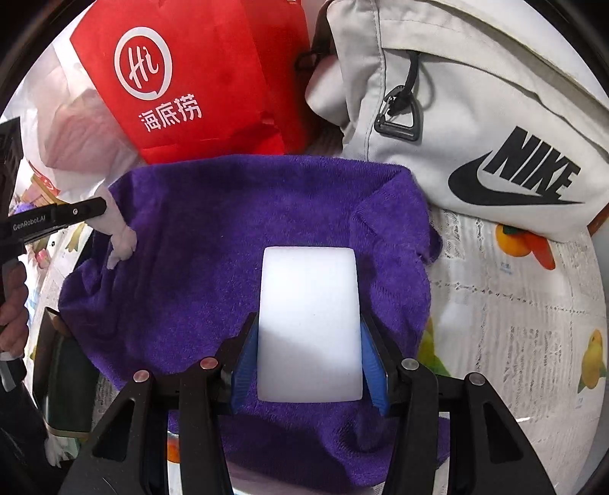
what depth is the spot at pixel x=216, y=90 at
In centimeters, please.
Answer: 14.0cm
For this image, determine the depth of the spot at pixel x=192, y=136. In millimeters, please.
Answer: 188mm
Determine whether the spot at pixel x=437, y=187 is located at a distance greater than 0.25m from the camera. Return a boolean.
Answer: false
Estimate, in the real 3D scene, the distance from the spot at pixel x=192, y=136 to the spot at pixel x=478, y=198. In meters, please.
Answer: 0.259m
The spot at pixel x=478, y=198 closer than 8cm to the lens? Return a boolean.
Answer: false
